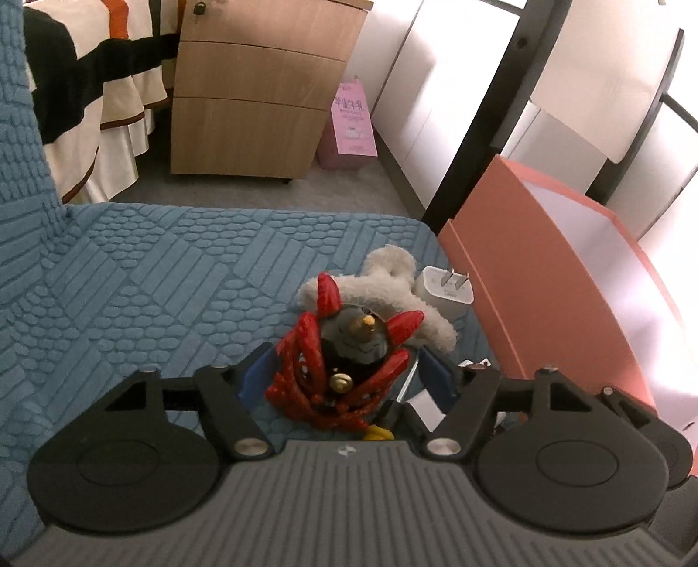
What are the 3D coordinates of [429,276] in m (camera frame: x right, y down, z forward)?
(0.062, 0.003, 0.243)

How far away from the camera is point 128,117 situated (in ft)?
1.37

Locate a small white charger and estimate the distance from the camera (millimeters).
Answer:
(445, 292), 238 millimeters

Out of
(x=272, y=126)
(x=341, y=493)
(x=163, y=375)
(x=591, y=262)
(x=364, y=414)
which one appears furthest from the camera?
(x=272, y=126)

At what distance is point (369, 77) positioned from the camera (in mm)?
1179

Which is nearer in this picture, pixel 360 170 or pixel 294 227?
pixel 294 227

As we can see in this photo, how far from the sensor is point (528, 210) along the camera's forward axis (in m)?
0.24

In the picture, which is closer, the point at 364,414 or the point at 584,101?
the point at 364,414

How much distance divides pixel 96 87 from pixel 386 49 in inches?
44.86

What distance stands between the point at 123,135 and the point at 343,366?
58.2 cm

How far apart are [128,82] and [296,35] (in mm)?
417

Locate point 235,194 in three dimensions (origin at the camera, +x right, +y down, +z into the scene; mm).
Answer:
(-329, -229, 900)

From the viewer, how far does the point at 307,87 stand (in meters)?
0.74

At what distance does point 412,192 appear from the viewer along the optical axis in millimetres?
1103

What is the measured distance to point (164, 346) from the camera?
191 mm

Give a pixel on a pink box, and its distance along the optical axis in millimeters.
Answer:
(524,284), 246 millimeters

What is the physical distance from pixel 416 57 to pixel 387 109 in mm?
269

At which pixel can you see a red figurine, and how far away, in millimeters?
(306,375), 145 millimeters

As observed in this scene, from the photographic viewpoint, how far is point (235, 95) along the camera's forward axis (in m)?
0.70

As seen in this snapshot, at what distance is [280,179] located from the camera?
100.4 centimetres

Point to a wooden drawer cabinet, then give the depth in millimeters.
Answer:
(249, 87), 696 millimeters

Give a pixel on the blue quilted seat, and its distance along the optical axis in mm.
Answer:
[131, 284], 208 mm

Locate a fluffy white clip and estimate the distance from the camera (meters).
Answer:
[393,288], 0.229 meters
